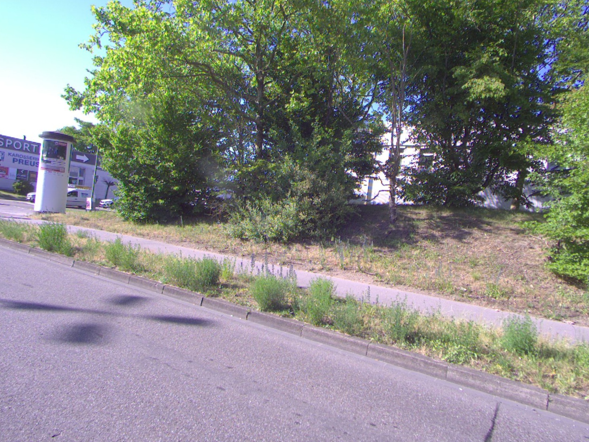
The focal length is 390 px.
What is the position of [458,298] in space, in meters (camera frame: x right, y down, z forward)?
(3.59, 1.63, 8.39)

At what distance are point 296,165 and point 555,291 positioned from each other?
864 cm

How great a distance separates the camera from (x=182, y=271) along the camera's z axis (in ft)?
23.5

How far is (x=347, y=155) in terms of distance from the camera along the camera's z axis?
16612 millimetres

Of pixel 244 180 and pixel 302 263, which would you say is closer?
pixel 302 263

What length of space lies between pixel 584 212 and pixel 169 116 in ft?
45.5

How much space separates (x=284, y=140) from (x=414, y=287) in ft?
30.5

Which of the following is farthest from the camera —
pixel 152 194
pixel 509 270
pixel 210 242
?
pixel 152 194

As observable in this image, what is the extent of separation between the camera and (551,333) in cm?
587

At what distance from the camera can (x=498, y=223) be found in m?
12.1

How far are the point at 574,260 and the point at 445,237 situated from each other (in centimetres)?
350

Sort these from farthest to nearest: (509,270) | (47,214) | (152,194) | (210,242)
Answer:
1. (47,214)
2. (152,194)
3. (210,242)
4. (509,270)

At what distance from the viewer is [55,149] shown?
65.5 ft

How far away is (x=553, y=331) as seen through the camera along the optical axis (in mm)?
6520

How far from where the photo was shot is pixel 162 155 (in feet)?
48.9

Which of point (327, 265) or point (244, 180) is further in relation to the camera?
point (244, 180)

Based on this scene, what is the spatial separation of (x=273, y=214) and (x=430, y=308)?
6.82 meters

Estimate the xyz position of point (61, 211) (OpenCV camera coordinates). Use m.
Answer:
(-12.00, -0.48, 20.49)

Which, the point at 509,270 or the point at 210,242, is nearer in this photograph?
the point at 509,270

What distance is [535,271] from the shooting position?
933 cm

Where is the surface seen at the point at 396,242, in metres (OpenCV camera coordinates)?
(3.12, 0.62, 11.80)

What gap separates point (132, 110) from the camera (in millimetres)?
20403

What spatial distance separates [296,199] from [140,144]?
22.1 ft
